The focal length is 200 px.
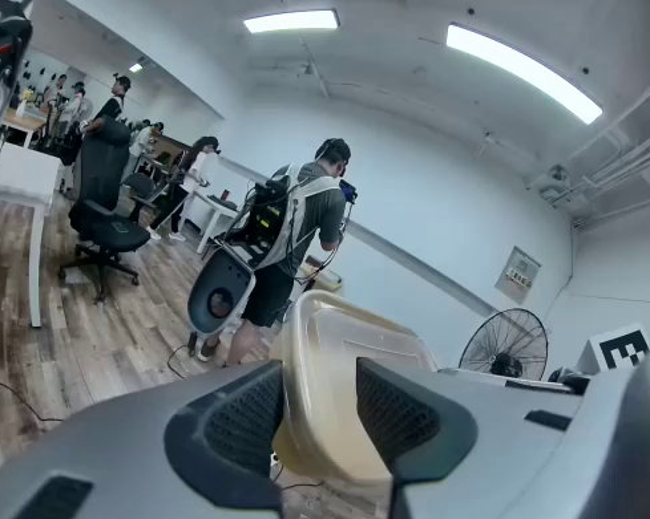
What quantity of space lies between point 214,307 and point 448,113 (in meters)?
3.461

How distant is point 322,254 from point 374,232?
0.811 metres

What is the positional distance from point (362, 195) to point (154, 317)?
2.876 m

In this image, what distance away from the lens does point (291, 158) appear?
333.9 cm

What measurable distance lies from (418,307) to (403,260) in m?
0.657

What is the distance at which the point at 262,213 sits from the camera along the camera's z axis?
38.48 inches

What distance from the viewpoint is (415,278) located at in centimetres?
259.4

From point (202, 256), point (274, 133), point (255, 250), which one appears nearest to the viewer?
point (255, 250)

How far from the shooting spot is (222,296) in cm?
103.9

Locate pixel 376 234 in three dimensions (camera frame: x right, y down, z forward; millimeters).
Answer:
(719, -353, 2770)

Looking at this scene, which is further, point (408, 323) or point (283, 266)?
point (408, 323)

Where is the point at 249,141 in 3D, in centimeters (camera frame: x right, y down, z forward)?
(-153.7, -242.8, 369.7)

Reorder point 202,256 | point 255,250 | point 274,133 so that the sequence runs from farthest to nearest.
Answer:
point 274,133 > point 202,256 > point 255,250

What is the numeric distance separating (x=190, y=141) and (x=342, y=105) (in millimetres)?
3480

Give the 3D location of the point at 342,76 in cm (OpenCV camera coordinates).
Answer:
(28.6, -298.7, 266.9)

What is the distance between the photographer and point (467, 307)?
234.2cm

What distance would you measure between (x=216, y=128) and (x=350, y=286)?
473.8 cm

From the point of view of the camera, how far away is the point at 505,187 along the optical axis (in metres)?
2.280

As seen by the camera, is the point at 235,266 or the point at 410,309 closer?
the point at 235,266

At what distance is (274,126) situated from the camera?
11.628 feet

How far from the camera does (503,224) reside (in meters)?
2.262

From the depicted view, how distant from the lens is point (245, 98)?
393.3 cm

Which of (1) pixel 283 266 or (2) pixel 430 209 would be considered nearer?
(1) pixel 283 266
